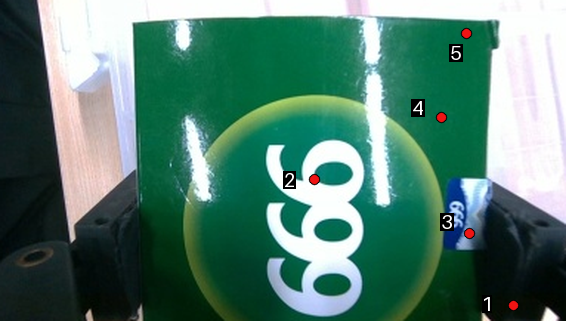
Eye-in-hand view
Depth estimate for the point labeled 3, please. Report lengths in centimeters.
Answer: 7.4
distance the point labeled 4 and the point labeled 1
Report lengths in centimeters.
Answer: 4.2
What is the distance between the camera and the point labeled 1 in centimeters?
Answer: 6.9
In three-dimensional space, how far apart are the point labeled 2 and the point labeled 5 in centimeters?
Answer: 4.5
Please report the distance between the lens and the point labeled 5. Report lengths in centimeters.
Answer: 6.9
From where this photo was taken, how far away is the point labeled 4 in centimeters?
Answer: 7.0
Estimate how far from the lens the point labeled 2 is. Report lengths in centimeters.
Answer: 7.0
